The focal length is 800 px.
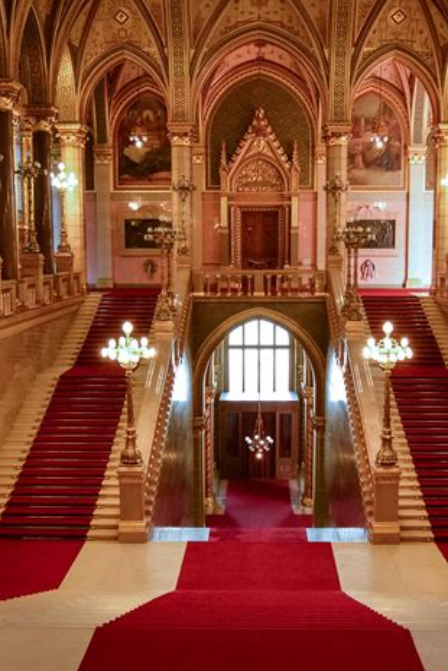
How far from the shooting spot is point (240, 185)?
1076 inches

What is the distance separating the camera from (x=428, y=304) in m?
20.2

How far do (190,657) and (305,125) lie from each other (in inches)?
923

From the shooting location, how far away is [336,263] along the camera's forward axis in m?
20.8

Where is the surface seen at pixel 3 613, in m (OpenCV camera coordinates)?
(-2.31, 2.92, 8.52)

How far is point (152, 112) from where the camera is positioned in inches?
1097

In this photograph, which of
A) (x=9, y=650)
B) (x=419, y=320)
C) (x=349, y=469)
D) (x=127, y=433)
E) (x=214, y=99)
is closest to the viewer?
(x=9, y=650)

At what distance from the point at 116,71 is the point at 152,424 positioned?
16063 mm

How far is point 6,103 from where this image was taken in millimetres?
17172

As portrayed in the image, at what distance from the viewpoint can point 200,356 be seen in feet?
68.4

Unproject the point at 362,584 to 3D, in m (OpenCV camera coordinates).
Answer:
(1.89, 3.40, 10.88)

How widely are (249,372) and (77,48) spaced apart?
1269cm

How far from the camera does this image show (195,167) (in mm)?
26982

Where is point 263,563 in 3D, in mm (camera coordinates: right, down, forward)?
(579, 3303, 11627)

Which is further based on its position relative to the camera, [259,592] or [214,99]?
[214,99]

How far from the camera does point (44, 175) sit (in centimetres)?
2002

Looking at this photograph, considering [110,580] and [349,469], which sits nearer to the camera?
[110,580]

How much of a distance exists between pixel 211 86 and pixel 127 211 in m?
5.10

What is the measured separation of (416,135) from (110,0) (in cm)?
1131

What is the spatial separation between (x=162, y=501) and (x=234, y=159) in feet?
48.5

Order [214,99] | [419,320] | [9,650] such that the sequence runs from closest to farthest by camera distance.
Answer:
1. [9,650]
2. [419,320]
3. [214,99]

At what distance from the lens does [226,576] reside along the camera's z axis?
1120cm

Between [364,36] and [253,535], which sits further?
[364,36]
